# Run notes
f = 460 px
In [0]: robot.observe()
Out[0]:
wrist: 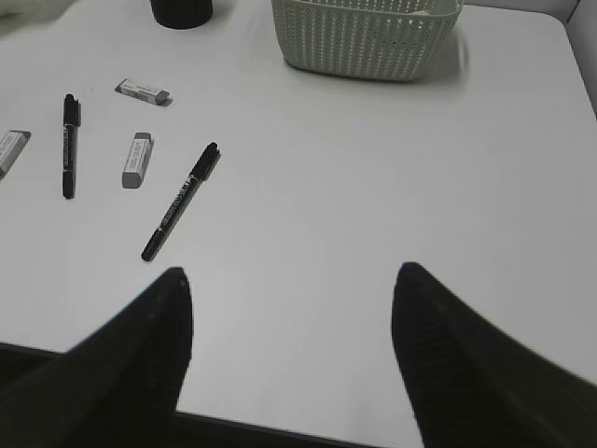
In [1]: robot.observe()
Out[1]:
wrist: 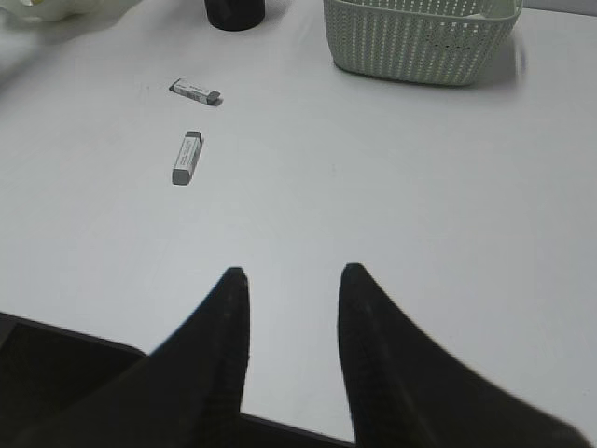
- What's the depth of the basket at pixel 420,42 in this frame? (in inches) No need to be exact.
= 19
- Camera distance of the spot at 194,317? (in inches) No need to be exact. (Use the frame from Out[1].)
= 4
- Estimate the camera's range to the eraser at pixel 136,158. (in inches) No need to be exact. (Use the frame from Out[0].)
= 17
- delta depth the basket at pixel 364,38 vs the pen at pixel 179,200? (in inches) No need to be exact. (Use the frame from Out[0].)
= 3
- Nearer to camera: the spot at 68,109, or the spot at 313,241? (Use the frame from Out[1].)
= spot at 313,241
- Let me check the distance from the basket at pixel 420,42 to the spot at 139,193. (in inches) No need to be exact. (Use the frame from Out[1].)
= 12
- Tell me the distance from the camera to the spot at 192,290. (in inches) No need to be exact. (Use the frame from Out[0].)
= 14
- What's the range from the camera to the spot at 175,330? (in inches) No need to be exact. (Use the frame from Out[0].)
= 4
